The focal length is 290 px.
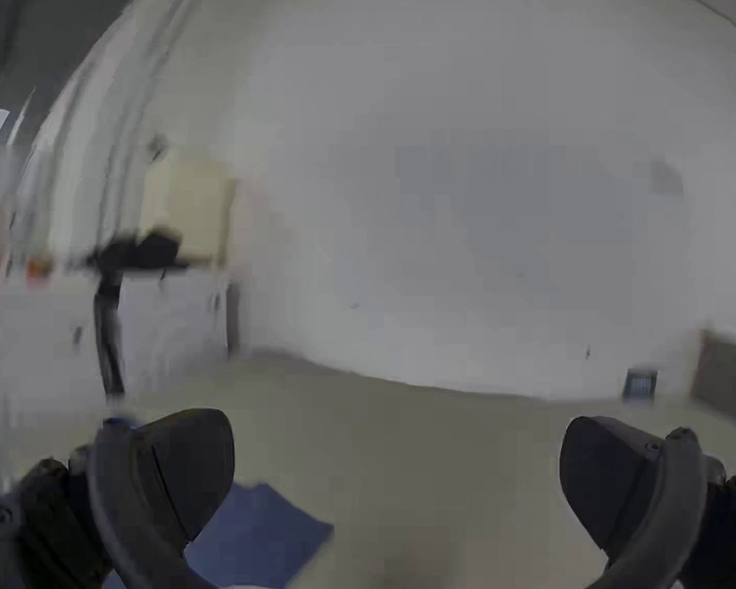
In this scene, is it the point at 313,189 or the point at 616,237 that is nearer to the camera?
the point at 616,237

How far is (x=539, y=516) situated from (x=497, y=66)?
5.194ft

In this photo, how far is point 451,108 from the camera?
3.439 ft

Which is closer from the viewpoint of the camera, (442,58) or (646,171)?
(646,171)

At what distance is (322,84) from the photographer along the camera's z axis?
1.225 metres

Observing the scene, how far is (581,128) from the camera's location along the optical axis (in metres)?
0.878

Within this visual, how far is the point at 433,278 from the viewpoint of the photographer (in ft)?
3.749

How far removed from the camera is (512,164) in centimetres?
99.7

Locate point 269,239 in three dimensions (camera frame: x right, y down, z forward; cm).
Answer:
(-49.6, -26.8, 139.6)

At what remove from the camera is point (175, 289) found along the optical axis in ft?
3.427

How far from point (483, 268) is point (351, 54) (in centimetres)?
124.7

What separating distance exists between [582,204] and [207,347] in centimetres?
172.0

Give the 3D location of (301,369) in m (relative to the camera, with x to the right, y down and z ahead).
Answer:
(-0.325, 0.362, 1.368)

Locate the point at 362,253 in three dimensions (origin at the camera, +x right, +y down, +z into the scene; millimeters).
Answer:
(-26, -172, 1235)

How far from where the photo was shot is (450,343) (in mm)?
1136

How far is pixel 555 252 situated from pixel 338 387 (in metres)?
1.022

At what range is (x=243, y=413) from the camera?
86.4cm

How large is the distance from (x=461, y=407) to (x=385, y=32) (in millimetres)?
1748

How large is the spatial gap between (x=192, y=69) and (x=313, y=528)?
2.655m

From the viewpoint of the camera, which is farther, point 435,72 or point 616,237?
point 435,72

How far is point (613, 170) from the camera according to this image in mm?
852
